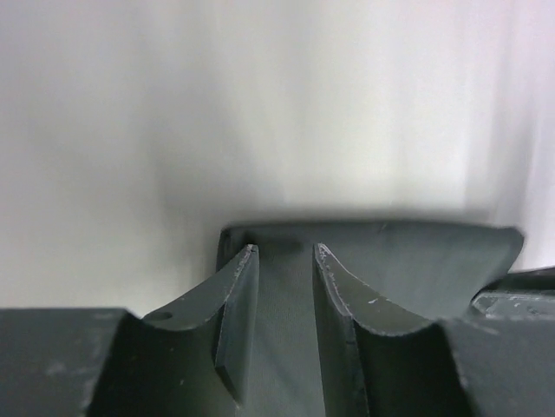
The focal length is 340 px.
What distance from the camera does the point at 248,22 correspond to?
0.138m

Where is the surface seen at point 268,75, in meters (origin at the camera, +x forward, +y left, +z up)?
(0.148, 0.006, 0.059)

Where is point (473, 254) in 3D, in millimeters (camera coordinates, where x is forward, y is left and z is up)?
(246, -140, -34)

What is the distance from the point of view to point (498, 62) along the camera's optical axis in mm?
230

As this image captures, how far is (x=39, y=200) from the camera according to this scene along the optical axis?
0.116 m

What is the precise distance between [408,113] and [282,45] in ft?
0.297

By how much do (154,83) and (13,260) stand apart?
0.080 m

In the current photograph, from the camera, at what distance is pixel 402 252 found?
0.211 meters

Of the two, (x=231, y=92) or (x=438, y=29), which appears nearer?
(x=231, y=92)

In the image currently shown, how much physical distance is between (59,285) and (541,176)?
36.8 cm

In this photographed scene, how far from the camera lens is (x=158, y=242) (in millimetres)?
141

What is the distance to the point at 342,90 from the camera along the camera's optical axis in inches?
6.68

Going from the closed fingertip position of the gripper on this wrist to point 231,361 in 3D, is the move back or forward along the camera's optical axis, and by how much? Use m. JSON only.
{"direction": "back", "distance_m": 0.073}

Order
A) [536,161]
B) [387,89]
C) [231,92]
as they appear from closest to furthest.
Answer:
1. [231,92]
2. [387,89]
3. [536,161]

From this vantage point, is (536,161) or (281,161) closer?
(281,161)

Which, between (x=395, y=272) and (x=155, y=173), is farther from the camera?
(x=395, y=272)

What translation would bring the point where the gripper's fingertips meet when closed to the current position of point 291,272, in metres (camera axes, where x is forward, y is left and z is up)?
(0.026, -0.004, -0.013)

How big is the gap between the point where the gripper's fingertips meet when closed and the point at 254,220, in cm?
2.3

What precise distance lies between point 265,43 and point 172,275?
10.8cm

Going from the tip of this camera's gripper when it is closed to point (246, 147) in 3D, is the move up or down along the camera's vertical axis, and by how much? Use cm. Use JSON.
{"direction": "up", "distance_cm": 4.7}

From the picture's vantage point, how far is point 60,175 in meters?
0.117

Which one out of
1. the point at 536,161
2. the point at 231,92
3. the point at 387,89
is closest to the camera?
the point at 231,92

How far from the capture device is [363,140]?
184 mm

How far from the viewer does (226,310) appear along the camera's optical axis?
79mm

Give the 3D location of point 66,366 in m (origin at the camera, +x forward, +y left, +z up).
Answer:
(0.031, 0.020, -0.015)

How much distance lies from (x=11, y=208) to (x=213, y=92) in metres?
0.083

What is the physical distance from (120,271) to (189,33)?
0.318ft
